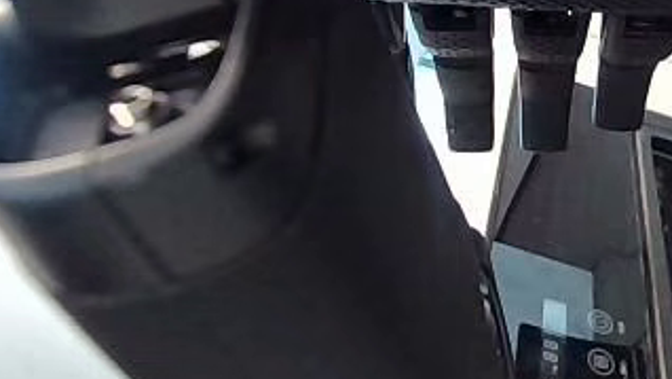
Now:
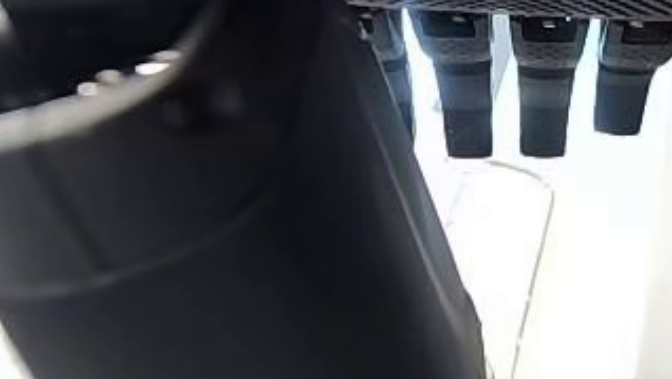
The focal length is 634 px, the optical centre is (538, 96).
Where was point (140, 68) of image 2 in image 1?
moved
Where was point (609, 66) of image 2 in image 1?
on the gripper
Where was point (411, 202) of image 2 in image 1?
on the gripper
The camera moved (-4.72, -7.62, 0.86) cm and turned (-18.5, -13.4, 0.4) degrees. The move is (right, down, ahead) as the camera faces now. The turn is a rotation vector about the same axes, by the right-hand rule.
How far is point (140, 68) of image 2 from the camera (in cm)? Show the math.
Match in image 1: it moved, so can't triangulate
Depth ~ 5.0 cm
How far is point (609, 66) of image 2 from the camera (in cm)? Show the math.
Match in image 1: it moves with the camera, so can't triangulate
Depth ~ 13.8 cm
